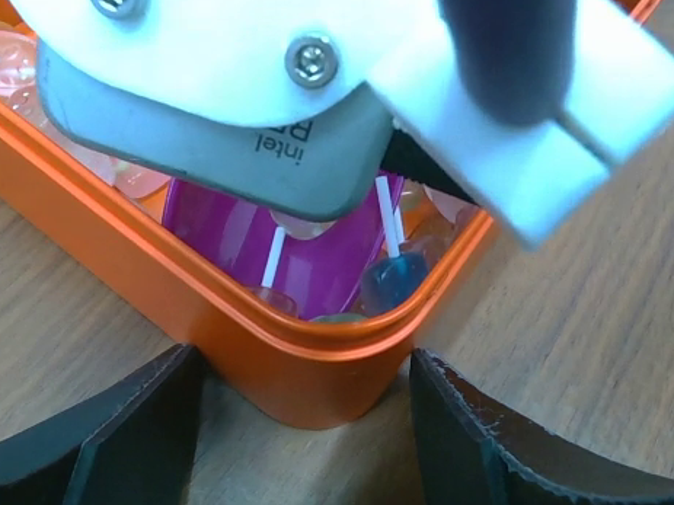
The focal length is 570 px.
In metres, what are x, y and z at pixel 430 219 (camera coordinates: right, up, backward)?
(0.028, 0.010, -0.173)

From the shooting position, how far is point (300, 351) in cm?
10.2

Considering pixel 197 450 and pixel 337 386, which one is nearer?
pixel 337 386

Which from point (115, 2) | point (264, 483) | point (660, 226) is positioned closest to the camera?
point (115, 2)

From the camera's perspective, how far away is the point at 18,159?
12.2 cm

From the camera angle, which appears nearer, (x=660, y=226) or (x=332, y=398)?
(x=332, y=398)

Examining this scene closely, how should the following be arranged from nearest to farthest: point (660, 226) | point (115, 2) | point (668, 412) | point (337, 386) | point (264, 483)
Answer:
point (115, 2)
point (337, 386)
point (264, 483)
point (668, 412)
point (660, 226)

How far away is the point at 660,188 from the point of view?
0.667ft

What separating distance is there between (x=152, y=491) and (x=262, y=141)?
0.243 feet

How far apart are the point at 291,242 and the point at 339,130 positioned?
2.67 inches

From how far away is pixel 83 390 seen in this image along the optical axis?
0.476 ft

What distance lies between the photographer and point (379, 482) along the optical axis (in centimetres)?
14.1

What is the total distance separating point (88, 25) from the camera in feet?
0.210

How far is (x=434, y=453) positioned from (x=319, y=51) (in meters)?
0.089

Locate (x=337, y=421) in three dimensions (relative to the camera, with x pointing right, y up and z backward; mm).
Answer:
(0, -42, -141)

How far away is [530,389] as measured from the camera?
15.9cm

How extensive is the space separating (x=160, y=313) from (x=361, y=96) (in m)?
0.093

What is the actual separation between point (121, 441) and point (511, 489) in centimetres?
6.1

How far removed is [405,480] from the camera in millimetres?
142

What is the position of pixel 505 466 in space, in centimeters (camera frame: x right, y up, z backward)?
(2.3, -2.9, -7.6)

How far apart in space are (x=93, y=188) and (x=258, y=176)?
54 millimetres

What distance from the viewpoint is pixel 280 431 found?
14.5 centimetres

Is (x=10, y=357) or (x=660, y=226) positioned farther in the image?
(x=660, y=226)
